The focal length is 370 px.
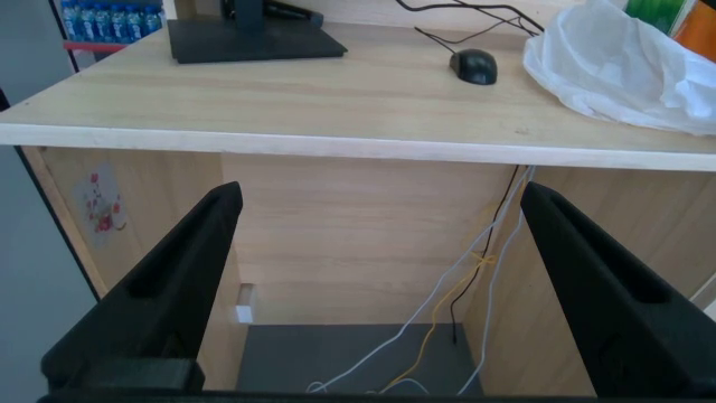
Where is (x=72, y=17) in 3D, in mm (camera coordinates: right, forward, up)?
(-1186, 1503, 820)

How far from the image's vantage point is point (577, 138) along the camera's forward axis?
0.350 meters

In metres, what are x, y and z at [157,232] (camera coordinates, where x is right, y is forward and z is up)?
(-0.309, 0.565, -0.030)

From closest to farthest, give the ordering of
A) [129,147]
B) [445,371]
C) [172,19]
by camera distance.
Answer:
1. [129,147]
2. [172,19]
3. [445,371]

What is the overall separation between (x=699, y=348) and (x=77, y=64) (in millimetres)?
2197

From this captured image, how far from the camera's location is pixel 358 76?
44.7 centimetres

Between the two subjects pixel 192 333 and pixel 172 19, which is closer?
pixel 192 333

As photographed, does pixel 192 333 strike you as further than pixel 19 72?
No

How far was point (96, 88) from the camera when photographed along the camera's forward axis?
36.0 centimetres

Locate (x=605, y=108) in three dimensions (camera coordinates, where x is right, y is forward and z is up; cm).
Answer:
(27.0, 38.8, 11.3)

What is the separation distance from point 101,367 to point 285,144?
25.3 centimetres

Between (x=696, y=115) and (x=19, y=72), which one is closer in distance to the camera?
(x=696, y=115)

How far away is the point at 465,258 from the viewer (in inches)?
42.30

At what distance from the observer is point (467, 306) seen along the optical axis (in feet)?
3.976

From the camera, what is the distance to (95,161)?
407 mm

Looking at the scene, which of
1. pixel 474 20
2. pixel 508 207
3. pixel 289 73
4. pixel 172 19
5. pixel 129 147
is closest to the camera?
pixel 129 147

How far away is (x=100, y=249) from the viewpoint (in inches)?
17.96

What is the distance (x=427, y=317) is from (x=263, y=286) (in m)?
0.561

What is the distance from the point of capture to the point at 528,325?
0.895 metres

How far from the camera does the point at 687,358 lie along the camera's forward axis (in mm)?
68

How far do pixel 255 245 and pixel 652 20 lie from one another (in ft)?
3.038

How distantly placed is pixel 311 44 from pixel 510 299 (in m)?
0.812

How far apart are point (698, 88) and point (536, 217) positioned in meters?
0.317
